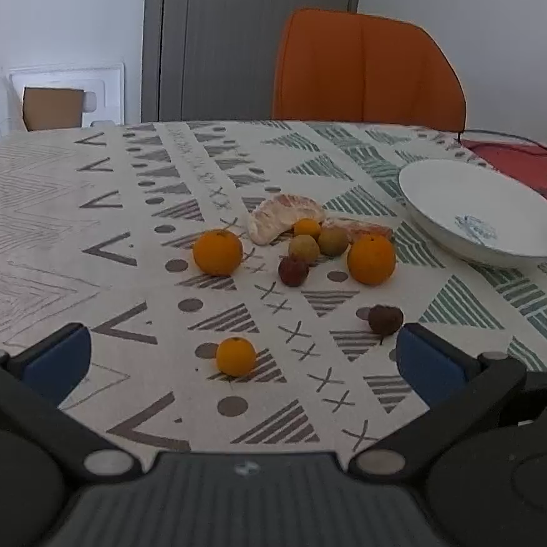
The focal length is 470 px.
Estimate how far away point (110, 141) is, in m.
0.569
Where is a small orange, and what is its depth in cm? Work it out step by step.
Pixel: (236, 357)
Edge pixels: (214, 358), (257, 358)
Span in pixels = 257 − 214 = 43 px
Actual span ≈ 2.6 cm
Depth = focal length × actual span ÷ span in pixels = 470 × 2.6 ÷ 43 = 28.4 cm
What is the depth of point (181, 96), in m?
1.823
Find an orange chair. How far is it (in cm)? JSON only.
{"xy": [366, 71], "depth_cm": 97.5}
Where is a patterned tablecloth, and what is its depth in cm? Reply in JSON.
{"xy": [13, 237], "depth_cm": 37.2}
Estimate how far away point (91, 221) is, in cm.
40.9
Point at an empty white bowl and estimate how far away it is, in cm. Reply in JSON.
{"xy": [484, 211], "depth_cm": 49.1}
